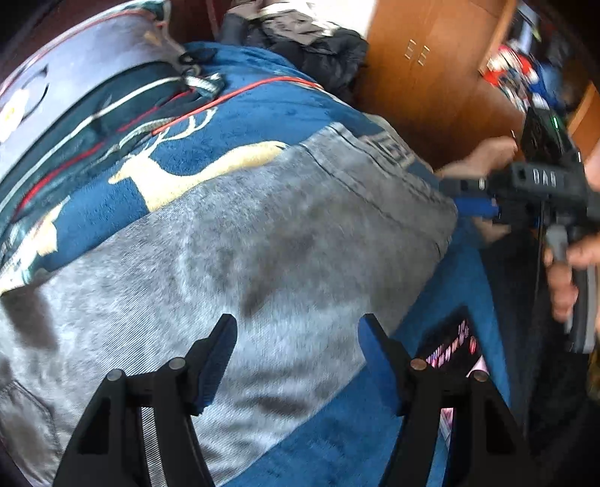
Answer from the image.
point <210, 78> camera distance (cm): 24.4
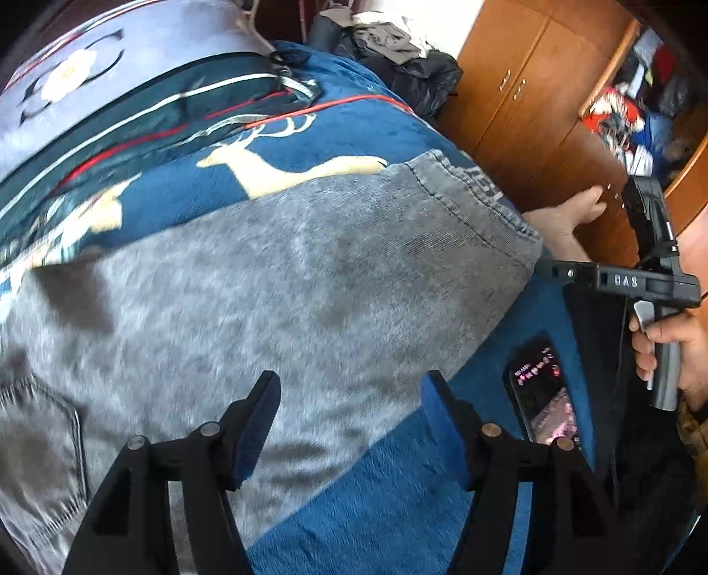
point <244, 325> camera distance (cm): 15.6
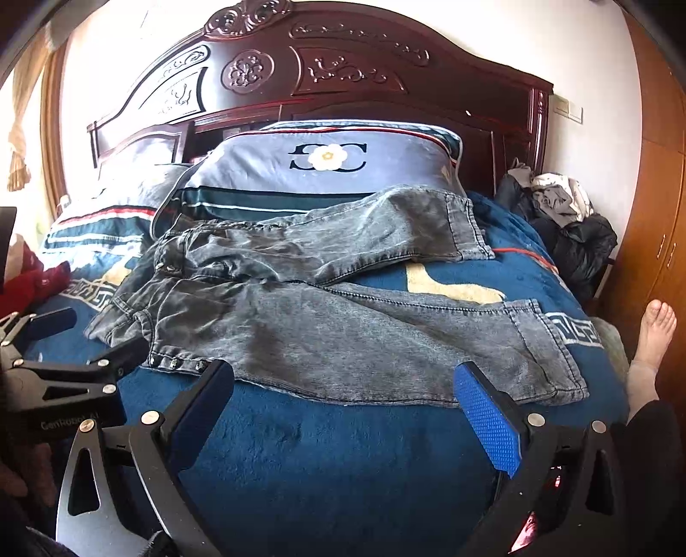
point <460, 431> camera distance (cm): 18.2
